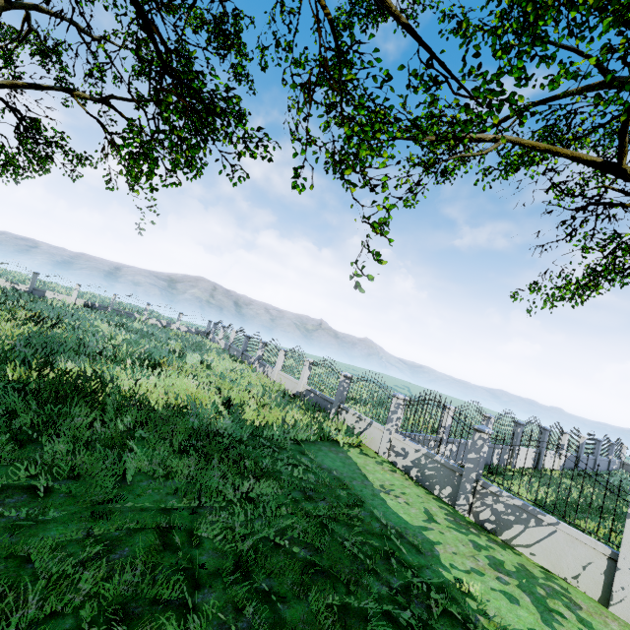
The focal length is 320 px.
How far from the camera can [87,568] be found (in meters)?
3.55

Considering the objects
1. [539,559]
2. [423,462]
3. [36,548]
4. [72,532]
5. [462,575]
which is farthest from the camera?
[423,462]

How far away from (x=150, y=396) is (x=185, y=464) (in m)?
3.73

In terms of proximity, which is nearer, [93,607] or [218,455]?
[93,607]

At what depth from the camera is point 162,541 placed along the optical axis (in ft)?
14.2

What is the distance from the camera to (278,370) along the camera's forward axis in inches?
768

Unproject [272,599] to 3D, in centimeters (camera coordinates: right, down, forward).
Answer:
(-54, 360, 398)

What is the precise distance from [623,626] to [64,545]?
910cm

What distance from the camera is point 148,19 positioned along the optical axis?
27.8ft

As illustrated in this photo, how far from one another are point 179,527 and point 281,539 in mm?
1621

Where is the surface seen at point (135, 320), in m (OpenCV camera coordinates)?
(-16.69, 0.50, 29.27)

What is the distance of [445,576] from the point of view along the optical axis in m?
5.50

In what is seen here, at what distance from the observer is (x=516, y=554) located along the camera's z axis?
7141 mm

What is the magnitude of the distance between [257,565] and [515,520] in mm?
6777

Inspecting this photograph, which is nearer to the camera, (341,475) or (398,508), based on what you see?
(398,508)

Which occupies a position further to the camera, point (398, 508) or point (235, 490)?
point (398, 508)

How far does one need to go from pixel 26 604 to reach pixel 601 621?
28.3ft

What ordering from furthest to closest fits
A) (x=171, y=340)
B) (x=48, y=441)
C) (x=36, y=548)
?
(x=171, y=340) > (x=48, y=441) > (x=36, y=548)

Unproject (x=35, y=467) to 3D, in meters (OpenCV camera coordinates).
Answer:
(-4.61, 2.51, 5.20)

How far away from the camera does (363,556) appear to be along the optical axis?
17.6ft

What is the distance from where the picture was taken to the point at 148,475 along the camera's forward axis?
19.3 ft

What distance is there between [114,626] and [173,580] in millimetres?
645

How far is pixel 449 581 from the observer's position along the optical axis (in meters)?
5.39
